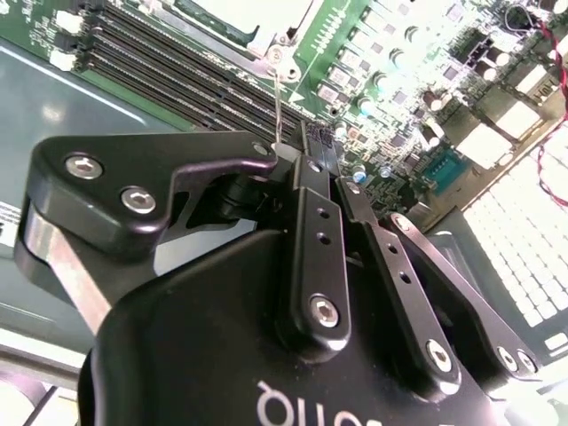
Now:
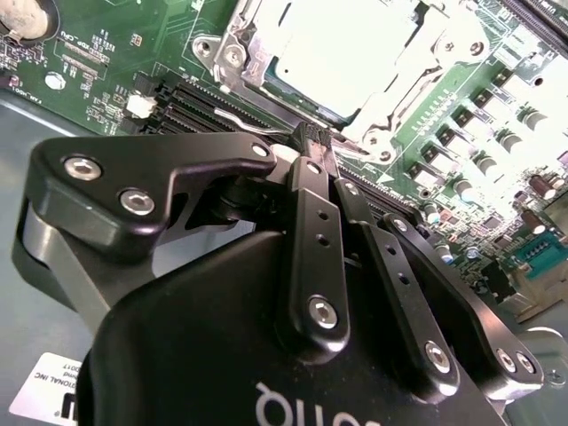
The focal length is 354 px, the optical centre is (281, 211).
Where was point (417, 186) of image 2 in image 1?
[325, 105]
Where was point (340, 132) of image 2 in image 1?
[247, 50]
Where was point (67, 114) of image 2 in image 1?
[13, 39]
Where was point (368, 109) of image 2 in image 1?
[266, 26]
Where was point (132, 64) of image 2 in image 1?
out of view
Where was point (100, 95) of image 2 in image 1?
[40, 19]
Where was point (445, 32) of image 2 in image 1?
out of view
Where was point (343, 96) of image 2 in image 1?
[244, 13]
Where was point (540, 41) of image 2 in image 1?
out of view
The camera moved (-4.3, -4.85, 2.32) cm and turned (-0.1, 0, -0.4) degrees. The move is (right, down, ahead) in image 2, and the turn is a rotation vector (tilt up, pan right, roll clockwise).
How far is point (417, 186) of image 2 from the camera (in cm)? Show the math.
Match in image 1: (325, 105)
Lens distortion: small
Without the rotation = (325, 105) rotated by (0.1, 0, 0.4) degrees = (326, 105)
Disparity in x = 326 - 417 = -91 px
Pixels from centre = 326 - 281 = 45 px
Depth = (focal length × move right - pixels from centre × move ahead) / disparity = (354 × (-4.3) - 45 × 2.32) / (-91) = (-1522.2 - 104.4) / (-91) = -1626.6 / (-91) = 17.9 cm
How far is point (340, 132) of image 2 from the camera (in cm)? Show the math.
Match in image 1: (247, 50)
Lens distortion: small
Without the rotation = (247, 50) rotated by (0.1, 0, 0.4) degrees = (248, 49)
Disparity in x = 248 - 340 = -92 px
Pixels from centre = 248 - 281 = -33 px
Depth = (focal length × move right - pixels from centre × move ahead) / disparity = (354 × (-4.3) - (-33) × 2.32) / (-92) = (-1522.2 - (-76.56)) / (-92) = -1445.64 / (-92) = 15.7 cm
